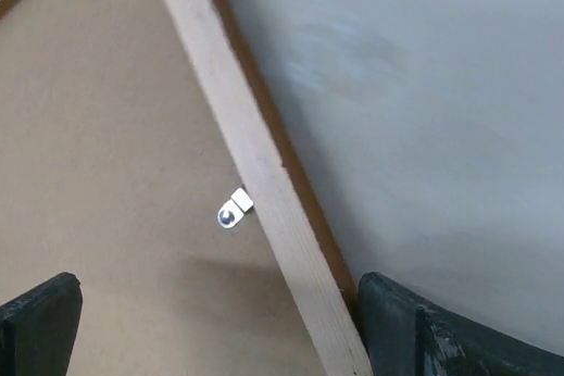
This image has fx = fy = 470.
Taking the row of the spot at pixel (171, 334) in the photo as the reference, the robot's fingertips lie above it.
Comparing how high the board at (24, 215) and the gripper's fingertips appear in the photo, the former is higher.
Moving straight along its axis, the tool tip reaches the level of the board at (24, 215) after 60 mm.
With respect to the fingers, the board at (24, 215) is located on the left.
